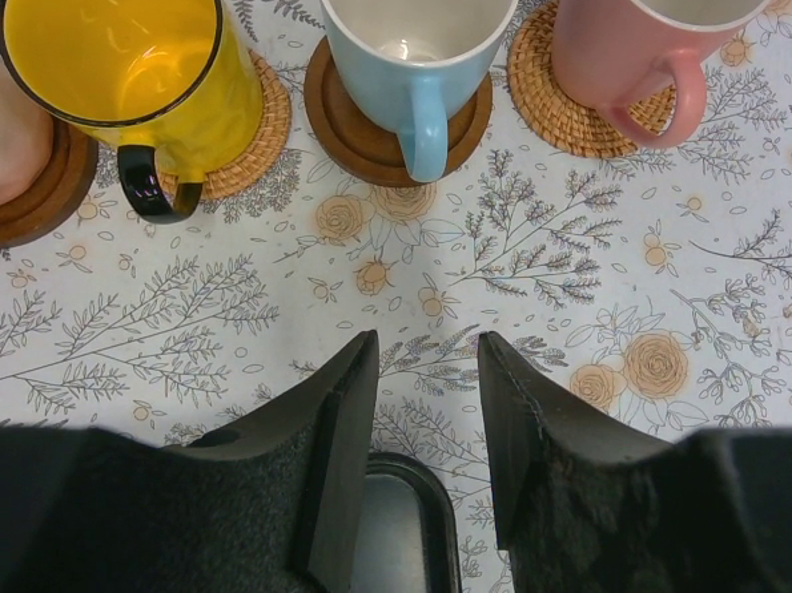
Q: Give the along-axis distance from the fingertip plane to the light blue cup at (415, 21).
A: Something like 20.7 centimetres.
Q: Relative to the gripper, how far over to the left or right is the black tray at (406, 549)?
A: My estimate is 1.2 centimetres left.
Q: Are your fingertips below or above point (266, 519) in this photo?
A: In the photo, the fingertips are above point (266, 519).
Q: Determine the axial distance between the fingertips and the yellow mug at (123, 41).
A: 18.3 centimetres in the pointing direction.
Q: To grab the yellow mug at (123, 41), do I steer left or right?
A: Going by the photo, left.
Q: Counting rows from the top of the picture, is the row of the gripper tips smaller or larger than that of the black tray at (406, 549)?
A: The row number is smaller for the gripper tips.
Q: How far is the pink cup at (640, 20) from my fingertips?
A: About 16.8 centimetres.
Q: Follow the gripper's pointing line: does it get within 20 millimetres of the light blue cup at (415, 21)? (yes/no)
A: Yes
